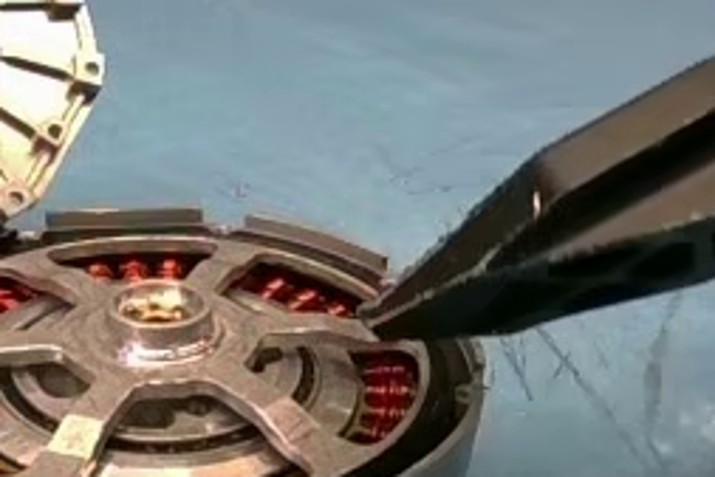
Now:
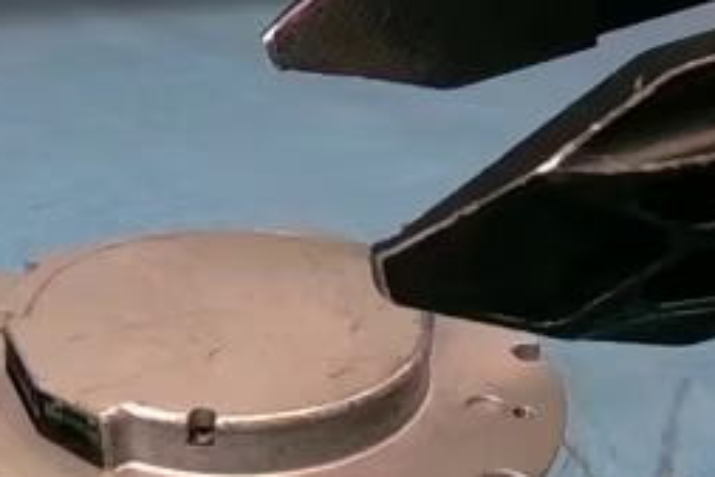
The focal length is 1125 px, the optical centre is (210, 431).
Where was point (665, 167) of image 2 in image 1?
moved
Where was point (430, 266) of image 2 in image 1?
moved
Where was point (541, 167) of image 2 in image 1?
moved
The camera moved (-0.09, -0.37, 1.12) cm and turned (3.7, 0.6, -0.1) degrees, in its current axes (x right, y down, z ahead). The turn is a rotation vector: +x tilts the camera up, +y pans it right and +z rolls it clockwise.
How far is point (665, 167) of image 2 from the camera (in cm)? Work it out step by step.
Match in image 1: it moved, so can't triangulate
Estimated depth ≈ 9.0 cm
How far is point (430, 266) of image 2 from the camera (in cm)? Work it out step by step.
Match in image 1: it moved, so can't triangulate
Estimated depth ≈ 11.0 cm
